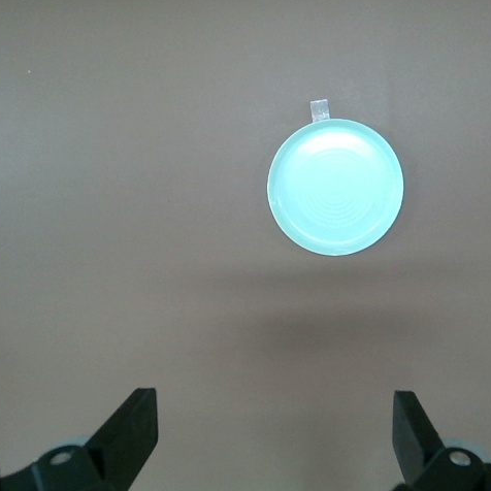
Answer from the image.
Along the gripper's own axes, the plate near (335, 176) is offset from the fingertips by 5.7 cm right, 12.5 cm up and 39.8 cm forward.
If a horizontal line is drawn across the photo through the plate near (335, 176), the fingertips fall below it.
